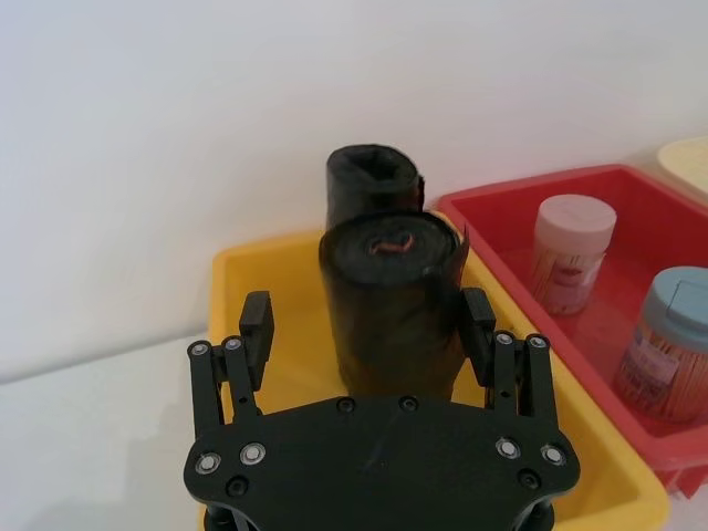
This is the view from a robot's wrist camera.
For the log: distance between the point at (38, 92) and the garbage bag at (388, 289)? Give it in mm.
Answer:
Around 225mm.
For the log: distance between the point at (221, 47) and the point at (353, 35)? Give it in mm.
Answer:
Around 83mm.
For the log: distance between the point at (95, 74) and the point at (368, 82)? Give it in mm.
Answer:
Around 164mm.
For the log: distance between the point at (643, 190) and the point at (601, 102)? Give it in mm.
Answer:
Around 86mm.
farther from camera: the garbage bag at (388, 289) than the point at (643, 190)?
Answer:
No.
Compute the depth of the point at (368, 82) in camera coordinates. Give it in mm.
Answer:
Around 295mm.
